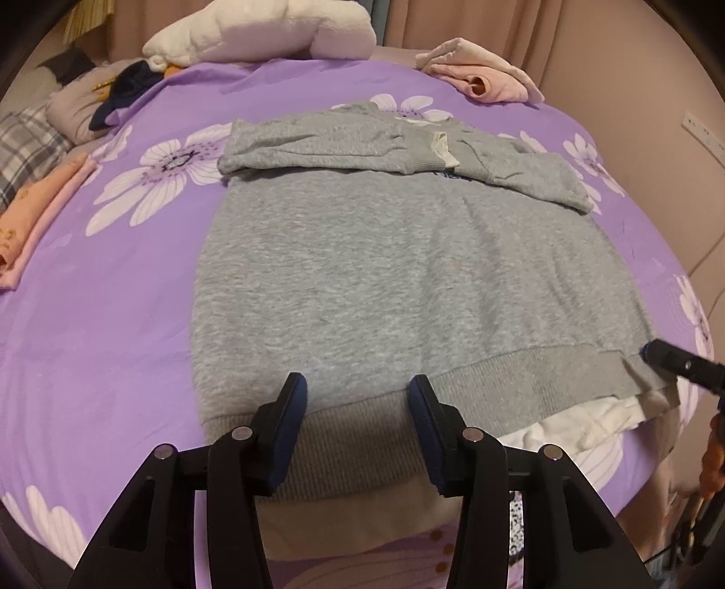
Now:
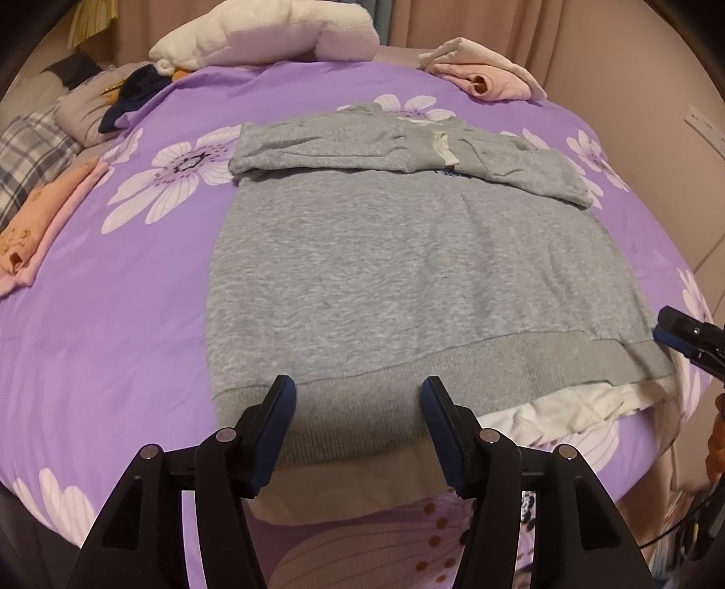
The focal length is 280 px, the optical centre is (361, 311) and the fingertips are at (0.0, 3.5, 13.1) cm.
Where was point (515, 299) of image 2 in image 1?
[524, 312]
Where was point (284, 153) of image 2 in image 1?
[277, 151]
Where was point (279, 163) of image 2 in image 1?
[271, 162]
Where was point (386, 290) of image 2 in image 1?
[387, 303]
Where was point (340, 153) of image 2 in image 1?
[336, 152]
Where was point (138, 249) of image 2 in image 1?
[123, 252]
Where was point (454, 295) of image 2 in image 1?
[460, 308]
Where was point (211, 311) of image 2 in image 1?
[196, 324]
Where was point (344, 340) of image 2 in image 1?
[342, 361]
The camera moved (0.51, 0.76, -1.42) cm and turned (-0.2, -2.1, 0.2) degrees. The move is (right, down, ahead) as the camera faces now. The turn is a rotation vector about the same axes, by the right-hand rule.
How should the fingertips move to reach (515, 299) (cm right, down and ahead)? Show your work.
Same point in image 1: (524, 312)
Lens distortion: too large to triangulate
Depth by eye ~ 15.9 cm
Right of the camera ~ 9.8 cm
Down from the camera ~ -0.8 cm
From the fingertips = (right, down, depth) - fingertips = (9.8, -0.8, 15.9) - (0.0, 3.5, 13.1) = (9.8, -4.3, 2.8) cm
Between the fingers? no
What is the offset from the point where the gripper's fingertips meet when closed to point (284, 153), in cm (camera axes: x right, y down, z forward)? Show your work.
Same point in image 1: (277, 151)
Lens distortion: too large to triangulate
Depth by eye ~ 22.6 cm
Right of the camera ~ -7.2 cm
Down from the camera ~ -14.8 cm
From the fingertips = (right, down, depth) - fingertips = (-7.2, -14.8, 22.6) - (0.0, 3.5, 13.1) = (-7.2, -18.3, 9.5) cm
Between the fingers? no
